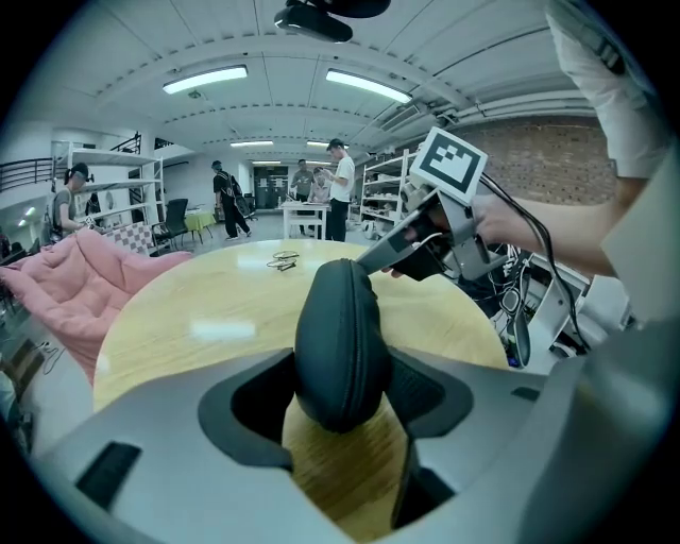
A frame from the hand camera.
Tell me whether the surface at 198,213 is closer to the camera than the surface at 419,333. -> No.
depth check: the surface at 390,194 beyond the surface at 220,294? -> Yes.
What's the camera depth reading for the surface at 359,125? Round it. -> Roughly 325 cm.
